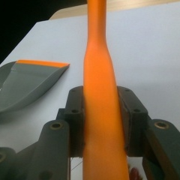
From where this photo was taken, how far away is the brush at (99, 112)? about 0.086 m
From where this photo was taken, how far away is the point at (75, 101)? about 0.088 m
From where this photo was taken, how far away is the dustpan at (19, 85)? about 0.341 m
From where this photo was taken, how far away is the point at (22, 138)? about 0.250 m
